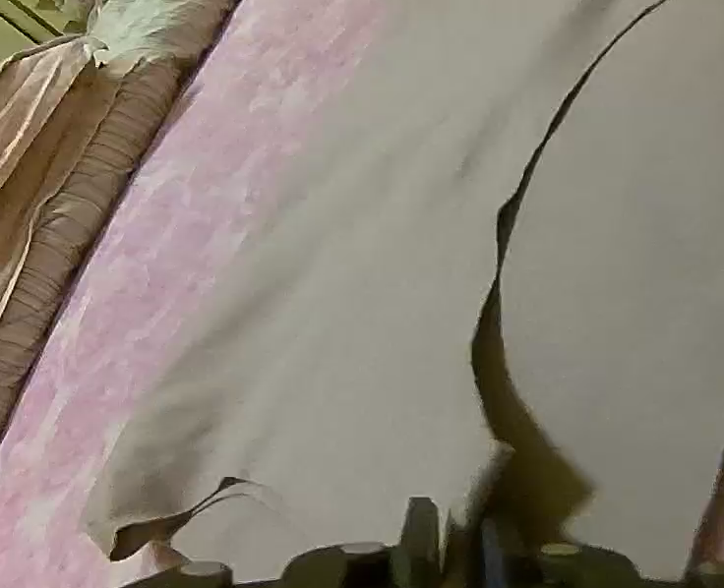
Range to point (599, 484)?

16 centimeters

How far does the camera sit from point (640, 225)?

18 centimeters

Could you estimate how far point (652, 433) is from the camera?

15 centimeters

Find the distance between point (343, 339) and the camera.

25 centimeters

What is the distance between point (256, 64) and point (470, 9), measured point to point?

43 centimeters

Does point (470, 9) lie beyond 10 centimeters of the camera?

yes

